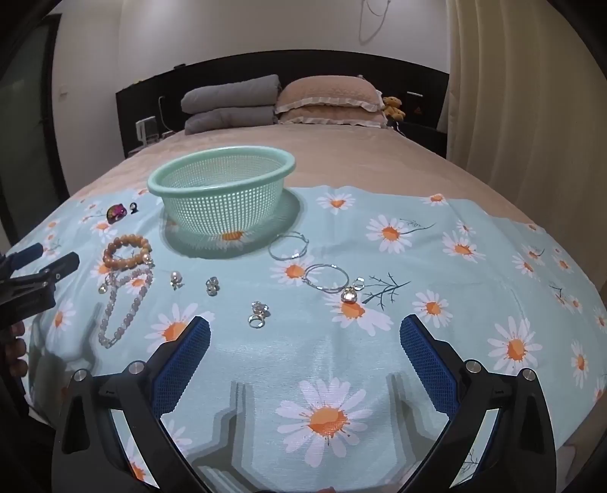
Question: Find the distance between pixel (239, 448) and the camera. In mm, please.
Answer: 106 mm

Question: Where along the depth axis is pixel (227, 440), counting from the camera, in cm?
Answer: 10.9 cm

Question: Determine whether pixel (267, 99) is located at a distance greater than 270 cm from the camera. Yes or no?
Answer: no

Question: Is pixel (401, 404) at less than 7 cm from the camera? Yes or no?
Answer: no

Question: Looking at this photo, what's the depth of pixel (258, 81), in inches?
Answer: 44.8 in

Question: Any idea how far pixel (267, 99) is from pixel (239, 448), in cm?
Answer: 151.5 cm

